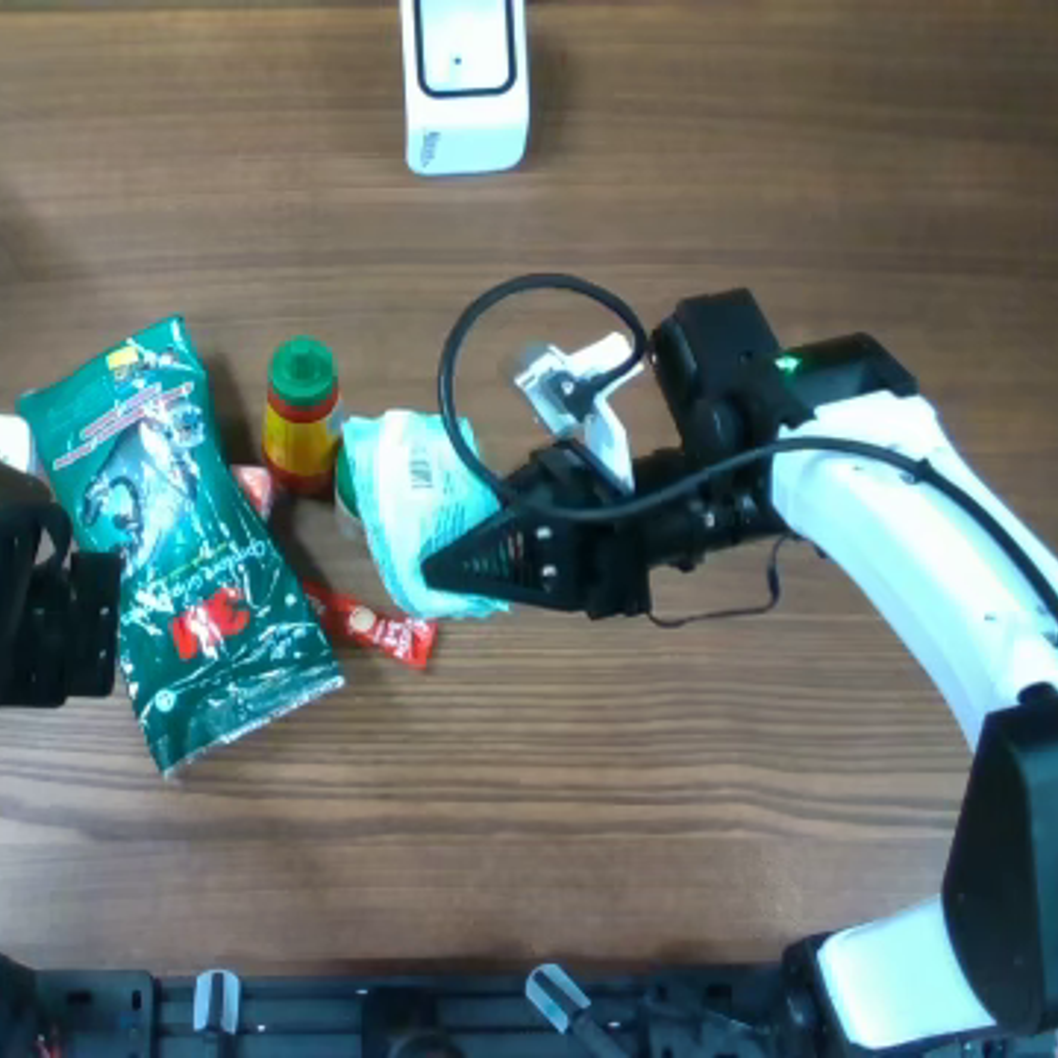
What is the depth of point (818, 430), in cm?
56.7
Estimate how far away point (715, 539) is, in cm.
67.0
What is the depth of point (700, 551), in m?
0.675
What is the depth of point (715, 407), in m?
0.612
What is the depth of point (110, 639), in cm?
62.2
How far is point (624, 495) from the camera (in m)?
0.636
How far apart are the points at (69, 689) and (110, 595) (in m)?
0.049
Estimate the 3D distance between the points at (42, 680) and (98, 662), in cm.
3.1
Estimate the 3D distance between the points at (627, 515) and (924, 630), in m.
0.154
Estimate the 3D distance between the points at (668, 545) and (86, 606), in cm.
28.5
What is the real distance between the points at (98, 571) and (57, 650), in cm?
4.3
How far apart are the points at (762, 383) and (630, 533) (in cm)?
9.2
